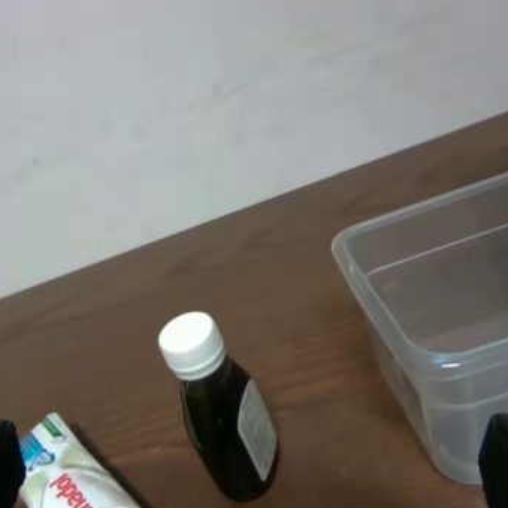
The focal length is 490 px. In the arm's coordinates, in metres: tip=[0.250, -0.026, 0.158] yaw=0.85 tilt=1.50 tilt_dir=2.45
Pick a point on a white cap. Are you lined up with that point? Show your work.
White cap: at (193, 345)
Spot straight below the gripper: below the picture
Gap right in the picture ≈ -0.042 m
Gap up in the picture ≈ 0.118 m
Picture right, in the arm's axes = (cos(yaw), sin(yaw)) = (cos(0.85), sin(0.85)) = (0.660, 0.751)
Picture up, in the arm's axes = (-sin(yaw), cos(yaw)) = (-0.751, 0.660)
Move = gap right × picture right + gap up × picture up = -0.042 × (0.660, 0.751) + 0.118 × (-0.751, 0.660) = (-0.116, 0.046) m
Goal = tip + move = (0.250, -0.026) + (-0.116, 0.046) = (0.134, 0.020) m
Length of the move = √((-0.116)² + 0.046²) = 0.125 m
Lined up (within 0.02 m)? 0.125 ≥ 0.02, so no
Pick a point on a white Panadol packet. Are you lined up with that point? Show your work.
White Panadol packet: at (81, 493)
Spot straight below the gripper: below the picture
Gap right in the picture ≈ -0.138 m
Gap up in the picture ≈ 0.109 m
Picture right, in the arm's axes = (cos(yaw), sin(yaw)) = (cos(0.85), sin(0.85)) = (0.660, 0.751)
Picture up, in the arm's axes = (-sin(yaw), cos(yaw)) = (-0.751, 0.660)
Move = gap right × picture right + gap up × picture up = -0.138 × (0.660, 0.751) + 0.109 × (-0.751, 0.660) = (-0.173, -0.032) m
Goal = tip + move = (0.250, -0.026) + (-0.173, -0.032) = (0.077, -0.058) m
Length of the move = √((-0.173)² + (-0.032)²) = 0.176 m
Lined up (within 0.02 m)? 0.176 ≥ 0.02, so no
